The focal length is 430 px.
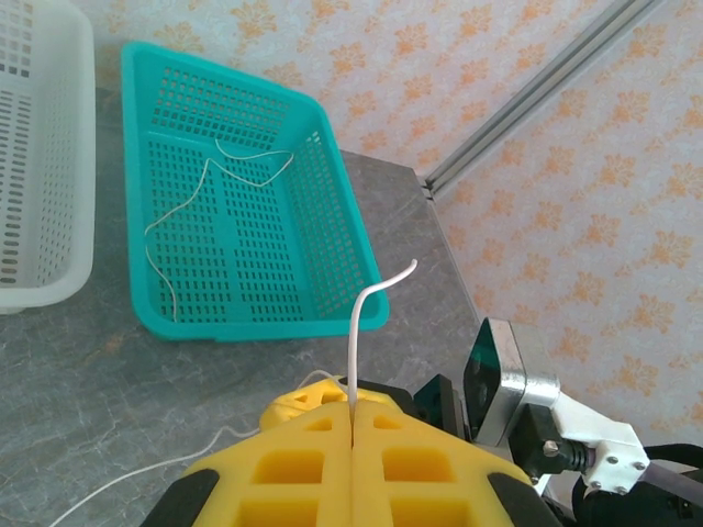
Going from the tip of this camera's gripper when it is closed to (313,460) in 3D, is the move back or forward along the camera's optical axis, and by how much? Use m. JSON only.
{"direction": "back", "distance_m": 0.022}

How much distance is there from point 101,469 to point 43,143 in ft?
1.076

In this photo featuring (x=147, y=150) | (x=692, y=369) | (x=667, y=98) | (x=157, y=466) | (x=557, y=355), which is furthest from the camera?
(x=557, y=355)

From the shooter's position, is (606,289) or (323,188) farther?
(606,289)

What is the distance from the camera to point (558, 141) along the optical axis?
2.401 feet

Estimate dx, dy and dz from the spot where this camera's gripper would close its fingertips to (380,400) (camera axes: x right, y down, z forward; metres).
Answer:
(0.015, 0.029, 0.110)

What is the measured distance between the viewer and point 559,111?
73.2 cm

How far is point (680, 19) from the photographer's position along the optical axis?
60.1 centimetres

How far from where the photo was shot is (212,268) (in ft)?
1.624

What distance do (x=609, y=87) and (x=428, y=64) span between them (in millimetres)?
287

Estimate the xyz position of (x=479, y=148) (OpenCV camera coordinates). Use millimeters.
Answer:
(257, -223, 830)

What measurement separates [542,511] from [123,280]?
45.7cm

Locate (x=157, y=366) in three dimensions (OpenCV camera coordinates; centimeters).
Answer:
(-18.2, 9.8, 41.4)

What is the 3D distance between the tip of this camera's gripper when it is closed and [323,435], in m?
0.020

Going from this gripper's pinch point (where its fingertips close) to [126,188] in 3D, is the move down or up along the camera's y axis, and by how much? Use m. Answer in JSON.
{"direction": "up", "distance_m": 0.101}

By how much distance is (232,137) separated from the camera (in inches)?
23.66

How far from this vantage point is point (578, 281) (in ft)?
2.282

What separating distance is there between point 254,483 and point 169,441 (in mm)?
377

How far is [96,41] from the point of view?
49.4cm

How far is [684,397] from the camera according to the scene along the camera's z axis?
1.887ft

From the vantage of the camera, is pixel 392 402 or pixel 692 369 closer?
pixel 392 402

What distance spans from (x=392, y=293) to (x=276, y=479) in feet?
1.930

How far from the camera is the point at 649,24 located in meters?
0.629

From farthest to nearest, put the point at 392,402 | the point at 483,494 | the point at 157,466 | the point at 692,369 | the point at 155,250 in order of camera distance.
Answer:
the point at 692,369 → the point at 155,250 → the point at 157,466 → the point at 392,402 → the point at 483,494

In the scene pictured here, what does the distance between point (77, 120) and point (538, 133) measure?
2.303 ft

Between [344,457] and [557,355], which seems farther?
[557,355]

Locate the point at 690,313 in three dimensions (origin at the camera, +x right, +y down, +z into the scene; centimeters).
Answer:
(46.4, 6.6, 57.6)
